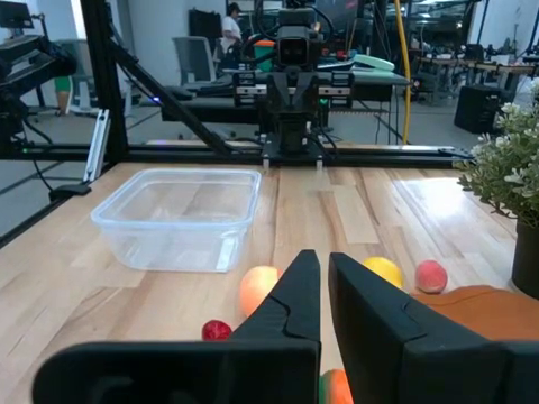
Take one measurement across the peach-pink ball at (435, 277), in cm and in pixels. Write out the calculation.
Physical span ≈ 3.1 cm
Edges: (416, 277), (447, 277)
Span in the image = 447 − 416 = 31 px
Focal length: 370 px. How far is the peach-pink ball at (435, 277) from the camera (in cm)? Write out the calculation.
Distance from the camera = focal length × physical span / span in the image = 370 × 3.1 / 31 = 37.0 cm
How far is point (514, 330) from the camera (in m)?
0.315
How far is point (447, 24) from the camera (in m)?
4.695
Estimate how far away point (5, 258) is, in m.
0.424
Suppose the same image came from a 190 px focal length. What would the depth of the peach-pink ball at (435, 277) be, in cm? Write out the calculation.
Distance from the camera = focal length × physical span / span in the image = 190 × 3.1 / 31 = 19.0 cm
